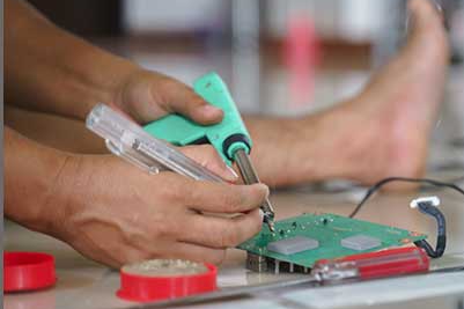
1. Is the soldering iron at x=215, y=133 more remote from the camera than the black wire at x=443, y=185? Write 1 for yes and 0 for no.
0
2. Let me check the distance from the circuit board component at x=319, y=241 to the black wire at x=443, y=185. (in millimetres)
It comes to 415 millimetres.
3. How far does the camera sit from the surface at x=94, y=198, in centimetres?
Looks like 128.4 centimetres.
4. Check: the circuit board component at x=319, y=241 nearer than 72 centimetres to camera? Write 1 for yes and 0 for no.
0
